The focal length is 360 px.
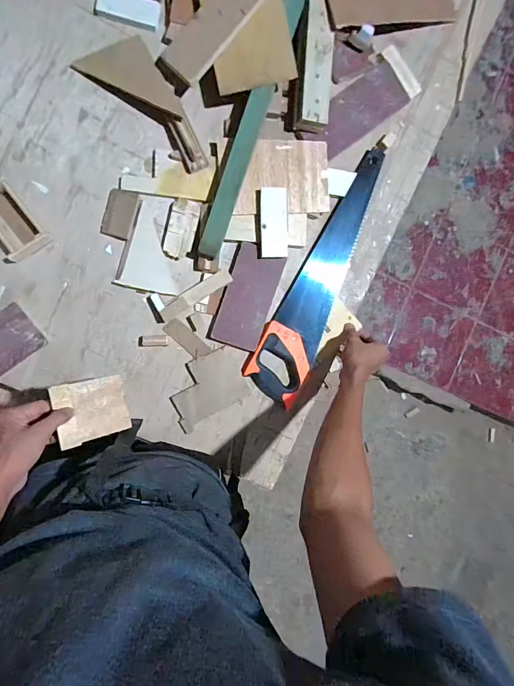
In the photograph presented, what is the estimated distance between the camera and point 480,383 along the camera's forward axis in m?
1.443

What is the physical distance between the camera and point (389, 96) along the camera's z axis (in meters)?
0.692

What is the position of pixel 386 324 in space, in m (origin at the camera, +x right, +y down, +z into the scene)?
(0.487, -0.070, 1.366)

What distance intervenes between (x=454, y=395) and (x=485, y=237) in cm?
64.4

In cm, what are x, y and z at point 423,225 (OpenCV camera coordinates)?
(64.1, -45.1, 139.4)

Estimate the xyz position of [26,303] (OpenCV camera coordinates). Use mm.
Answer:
(-411, -70, 647)

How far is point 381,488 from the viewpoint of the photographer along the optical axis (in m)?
1.585

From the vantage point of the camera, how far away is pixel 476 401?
58.78 inches

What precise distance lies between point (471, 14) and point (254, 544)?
5.502ft

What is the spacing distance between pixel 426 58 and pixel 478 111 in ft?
2.926

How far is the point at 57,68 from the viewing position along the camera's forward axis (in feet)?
2.063

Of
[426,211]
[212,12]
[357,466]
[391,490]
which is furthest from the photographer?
[391,490]

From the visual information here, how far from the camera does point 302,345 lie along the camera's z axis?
0.709 m

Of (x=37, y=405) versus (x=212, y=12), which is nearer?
(x=37, y=405)

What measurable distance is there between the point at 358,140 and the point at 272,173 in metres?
0.193

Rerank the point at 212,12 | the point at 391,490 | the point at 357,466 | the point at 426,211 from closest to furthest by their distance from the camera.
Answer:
the point at 357,466, the point at 212,12, the point at 426,211, the point at 391,490

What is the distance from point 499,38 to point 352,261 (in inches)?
58.93

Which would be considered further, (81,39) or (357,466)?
(81,39)

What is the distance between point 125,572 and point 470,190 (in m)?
1.658

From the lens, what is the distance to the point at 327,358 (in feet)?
2.379

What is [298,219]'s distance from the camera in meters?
0.688

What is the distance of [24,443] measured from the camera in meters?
0.449

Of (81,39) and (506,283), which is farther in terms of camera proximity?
(506,283)
